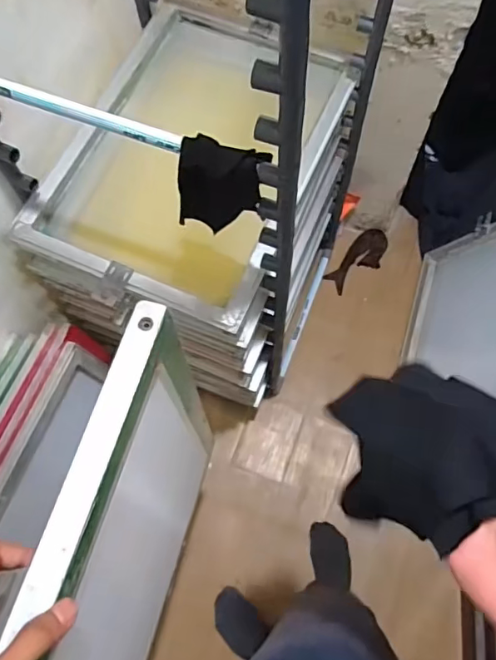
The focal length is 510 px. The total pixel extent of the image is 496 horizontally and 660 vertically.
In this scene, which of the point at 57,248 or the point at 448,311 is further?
the point at 448,311

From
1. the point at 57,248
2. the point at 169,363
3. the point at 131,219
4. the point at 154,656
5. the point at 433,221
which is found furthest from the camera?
the point at 433,221

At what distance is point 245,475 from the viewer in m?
1.426

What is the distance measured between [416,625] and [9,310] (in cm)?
123.0

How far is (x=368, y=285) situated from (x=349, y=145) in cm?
53.7

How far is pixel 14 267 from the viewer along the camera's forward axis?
105.1 centimetres

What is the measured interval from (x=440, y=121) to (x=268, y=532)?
130.7 cm

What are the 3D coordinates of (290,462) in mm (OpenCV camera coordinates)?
(123, 381, 1466)

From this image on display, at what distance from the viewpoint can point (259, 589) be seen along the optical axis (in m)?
1.326

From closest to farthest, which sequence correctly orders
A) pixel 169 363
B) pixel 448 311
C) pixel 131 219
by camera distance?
1. pixel 169 363
2. pixel 131 219
3. pixel 448 311

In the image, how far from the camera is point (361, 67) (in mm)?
1022

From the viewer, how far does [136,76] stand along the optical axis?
42.69 inches

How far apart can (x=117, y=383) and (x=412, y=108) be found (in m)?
1.135

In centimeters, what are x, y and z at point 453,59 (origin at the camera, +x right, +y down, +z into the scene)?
(42.4, -56.0, 105.7)

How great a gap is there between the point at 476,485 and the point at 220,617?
115.0 cm

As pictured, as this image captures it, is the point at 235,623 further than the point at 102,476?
Yes

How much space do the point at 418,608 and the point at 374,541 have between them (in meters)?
0.182

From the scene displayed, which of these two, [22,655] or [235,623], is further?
[235,623]

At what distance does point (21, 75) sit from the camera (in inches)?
35.03

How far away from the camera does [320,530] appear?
4.621 ft

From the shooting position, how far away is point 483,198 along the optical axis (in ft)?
5.199

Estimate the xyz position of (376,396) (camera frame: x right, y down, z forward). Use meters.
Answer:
(0.104, 0.054, 0.414)

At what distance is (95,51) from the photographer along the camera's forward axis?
1.051 metres
